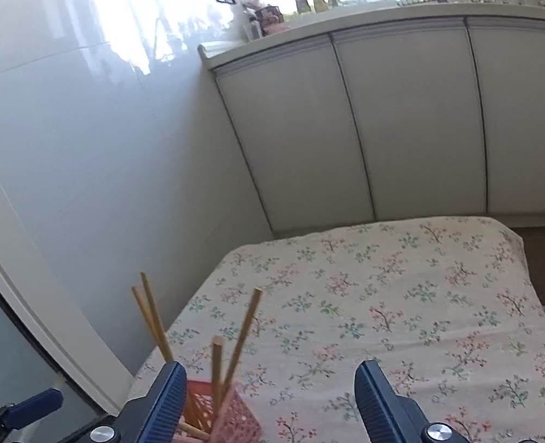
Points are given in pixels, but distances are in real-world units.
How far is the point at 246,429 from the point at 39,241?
452mm

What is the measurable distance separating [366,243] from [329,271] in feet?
0.315

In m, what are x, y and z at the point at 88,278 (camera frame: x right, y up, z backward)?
(-0.348, -0.095, -0.554)

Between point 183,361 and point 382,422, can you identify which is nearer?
point 382,422

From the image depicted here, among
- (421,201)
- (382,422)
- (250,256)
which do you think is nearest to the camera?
(382,422)

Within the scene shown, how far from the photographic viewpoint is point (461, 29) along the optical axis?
72.4 centimetres

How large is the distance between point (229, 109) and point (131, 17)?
0.477 metres

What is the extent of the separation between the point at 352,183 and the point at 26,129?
0.944m

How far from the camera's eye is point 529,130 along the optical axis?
783mm

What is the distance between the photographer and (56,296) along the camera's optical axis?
37.0cm

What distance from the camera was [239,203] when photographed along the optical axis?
1112mm

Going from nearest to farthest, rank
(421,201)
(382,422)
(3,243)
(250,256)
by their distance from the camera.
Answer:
1. (382,422)
2. (3,243)
3. (250,256)
4. (421,201)

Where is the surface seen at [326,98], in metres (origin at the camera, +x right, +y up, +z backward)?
(0.164, 0.387, -0.977)

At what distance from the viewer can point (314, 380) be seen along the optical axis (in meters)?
0.393

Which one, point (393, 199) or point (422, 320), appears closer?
point (422, 320)

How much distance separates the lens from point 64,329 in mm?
368

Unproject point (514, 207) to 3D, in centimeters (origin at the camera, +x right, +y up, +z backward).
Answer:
(82.4, 8.9, -92.2)

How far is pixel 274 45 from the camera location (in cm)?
92.4

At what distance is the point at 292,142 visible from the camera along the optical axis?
1087mm

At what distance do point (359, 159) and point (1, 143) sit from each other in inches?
37.90

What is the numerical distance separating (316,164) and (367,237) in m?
0.527

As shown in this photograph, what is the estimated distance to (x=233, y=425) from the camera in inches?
11.42
